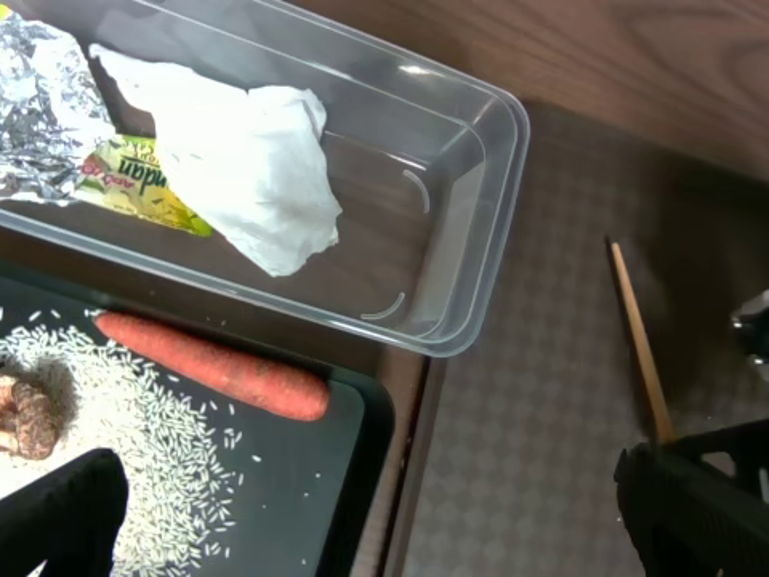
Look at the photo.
**Question:** State the distance between the gripper fingertips and the black tray located at x=322, y=455.
**Answer:** 22.5 centimeters

**Question:** To get the tool pointing straight at the white tissue located at x=239, y=154, which way do I go and by how much?
**Answer:** 7.5 centimeters to the left, 1.2 centimeters up

**Question:** 30 centimeters forward along the gripper axis — would that still leave it short of the carrot located at x=271, y=385?
**Answer:** No

**Question:** how far sideways is the yellow-green packet located at x=122, y=185 from the tool tip
**Answer:** 14.1 centimeters to the left

**Question:** Gripper pointing at the carrot located at x=271, y=385 with under 5 centimeters of offset from its axis?
**Answer:** No

